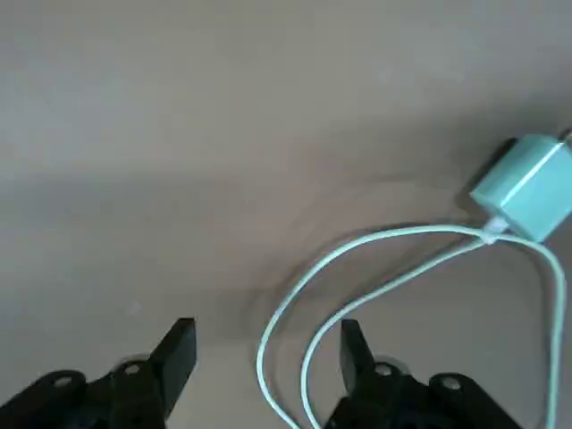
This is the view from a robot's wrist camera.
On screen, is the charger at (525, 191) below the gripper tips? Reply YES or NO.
NO
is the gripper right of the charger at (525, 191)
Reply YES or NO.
NO
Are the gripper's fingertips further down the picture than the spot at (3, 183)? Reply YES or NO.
YES
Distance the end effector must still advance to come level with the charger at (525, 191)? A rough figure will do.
4 cm
